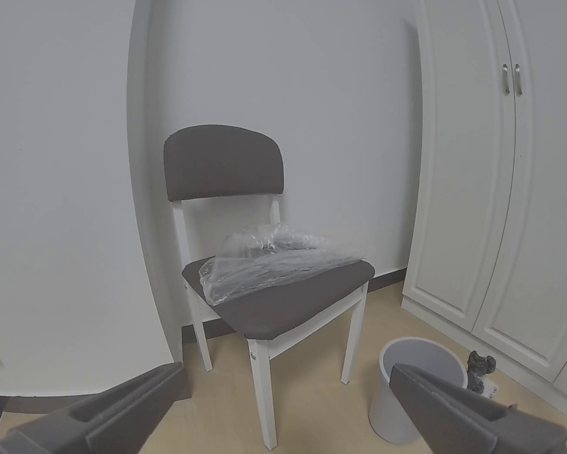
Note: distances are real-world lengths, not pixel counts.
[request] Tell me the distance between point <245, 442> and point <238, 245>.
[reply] Close to 539mm.
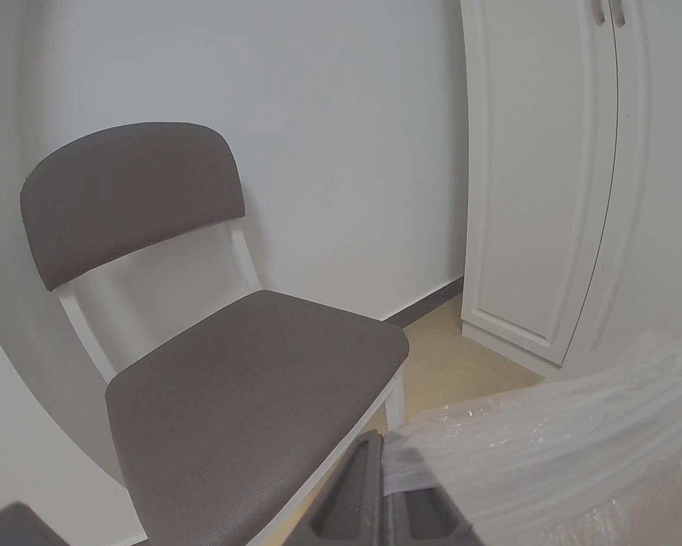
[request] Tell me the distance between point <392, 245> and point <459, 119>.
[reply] Close to 594mm.
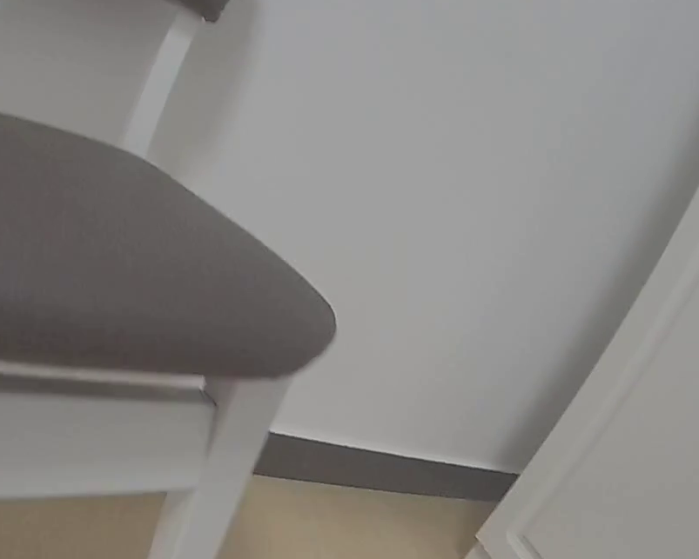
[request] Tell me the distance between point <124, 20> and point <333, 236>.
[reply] Close to 380mm.
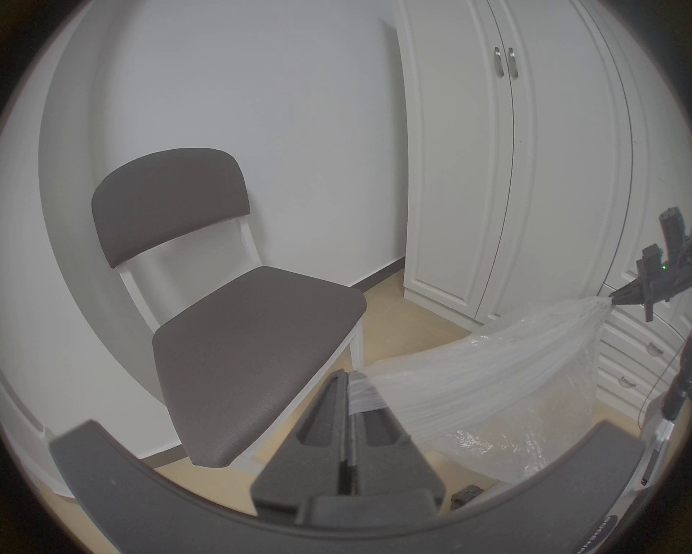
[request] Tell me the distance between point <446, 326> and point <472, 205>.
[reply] Close to 558mm.
